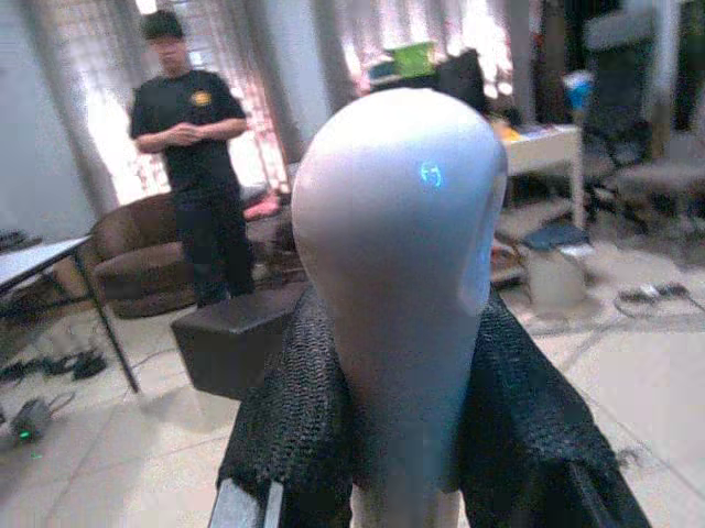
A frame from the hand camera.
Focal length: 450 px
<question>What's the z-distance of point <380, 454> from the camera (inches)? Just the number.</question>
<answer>2.7</answer>
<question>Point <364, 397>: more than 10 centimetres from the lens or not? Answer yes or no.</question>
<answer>no</answer>
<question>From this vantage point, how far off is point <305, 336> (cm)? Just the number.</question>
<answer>6.7</answer>
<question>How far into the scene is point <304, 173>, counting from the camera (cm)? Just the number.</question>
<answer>6.3</answer>
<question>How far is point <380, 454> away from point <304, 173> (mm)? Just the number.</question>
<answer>43</answer>
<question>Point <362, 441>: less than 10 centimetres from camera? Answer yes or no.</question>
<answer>yes</answer>
